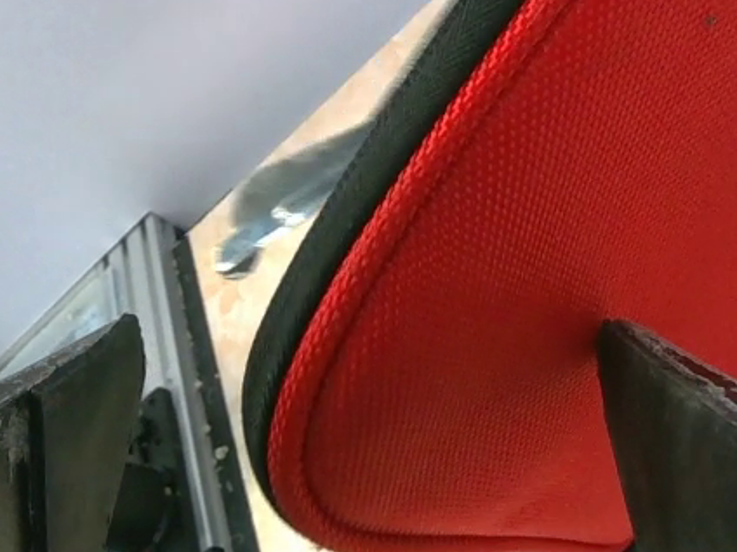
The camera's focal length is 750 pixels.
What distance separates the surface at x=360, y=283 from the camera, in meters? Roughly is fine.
The depth is 0.11m.
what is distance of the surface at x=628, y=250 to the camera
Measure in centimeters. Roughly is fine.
The surface at x=628, y=250 sits about 14cm away.
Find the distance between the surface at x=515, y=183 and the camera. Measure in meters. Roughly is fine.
About 0.12m.
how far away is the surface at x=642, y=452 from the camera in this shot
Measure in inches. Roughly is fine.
Its depth is about 5in.
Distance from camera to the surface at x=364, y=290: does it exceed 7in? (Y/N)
N
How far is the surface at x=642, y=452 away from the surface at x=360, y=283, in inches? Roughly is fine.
Roughly 2in in a straight line.
